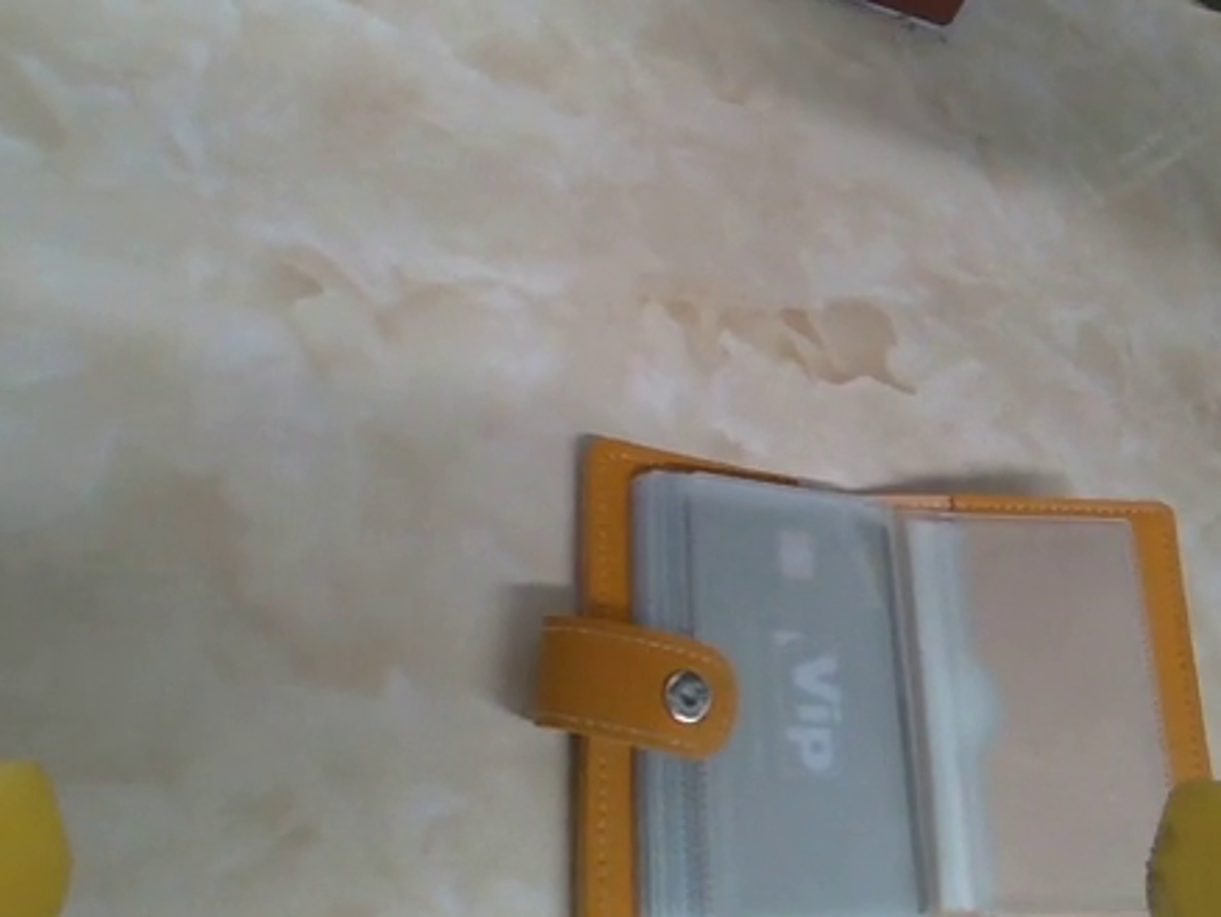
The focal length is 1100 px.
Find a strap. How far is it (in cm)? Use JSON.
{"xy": [614, 681], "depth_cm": 20.4}
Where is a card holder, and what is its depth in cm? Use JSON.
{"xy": [1038, 717], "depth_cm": 25.8}
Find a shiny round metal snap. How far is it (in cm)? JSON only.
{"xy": [684, 695], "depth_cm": 20.4}
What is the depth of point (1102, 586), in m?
0.270
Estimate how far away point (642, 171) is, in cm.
28.3
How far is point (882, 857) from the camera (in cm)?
22.8
